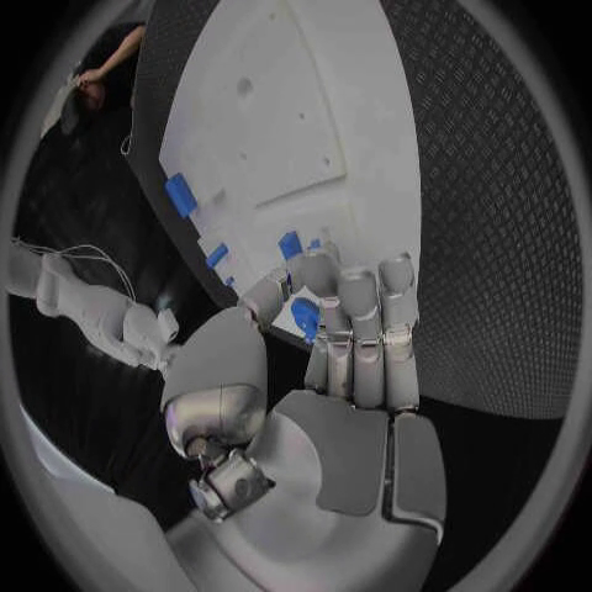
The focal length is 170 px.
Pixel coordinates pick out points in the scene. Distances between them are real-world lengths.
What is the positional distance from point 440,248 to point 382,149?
0.073m

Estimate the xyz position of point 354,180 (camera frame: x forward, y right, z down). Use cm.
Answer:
(10.6, 4.0, -6.7)

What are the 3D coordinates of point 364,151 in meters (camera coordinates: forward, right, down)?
(0.090, 0.043, -0.077)

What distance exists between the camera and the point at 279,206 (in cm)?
15.9

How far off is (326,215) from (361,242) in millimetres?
35

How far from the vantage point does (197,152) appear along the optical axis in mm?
149

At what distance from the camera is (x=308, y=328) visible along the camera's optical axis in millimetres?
244

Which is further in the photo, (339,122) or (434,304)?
(434,304)

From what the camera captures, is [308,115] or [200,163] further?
[200,163]

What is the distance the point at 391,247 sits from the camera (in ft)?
0.396

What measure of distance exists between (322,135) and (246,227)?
148 mm

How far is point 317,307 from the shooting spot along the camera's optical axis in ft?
0.738

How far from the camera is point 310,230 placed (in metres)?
0.147

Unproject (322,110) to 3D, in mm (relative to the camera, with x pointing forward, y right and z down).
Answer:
(80, 15, -94)

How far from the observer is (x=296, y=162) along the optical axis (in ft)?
0.369

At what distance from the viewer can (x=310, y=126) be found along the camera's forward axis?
9.0cm

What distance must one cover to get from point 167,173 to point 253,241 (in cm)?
24.5

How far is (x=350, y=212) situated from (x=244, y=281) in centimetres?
22.3

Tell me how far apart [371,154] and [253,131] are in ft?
0.314

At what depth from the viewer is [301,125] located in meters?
0.092

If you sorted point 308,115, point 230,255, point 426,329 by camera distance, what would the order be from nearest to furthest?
1. point 308,115
2. point 426,329
3. point 230,255

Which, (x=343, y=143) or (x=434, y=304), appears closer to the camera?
(x=343, y=143)

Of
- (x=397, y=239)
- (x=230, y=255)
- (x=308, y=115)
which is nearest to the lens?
(x=308, y=115)
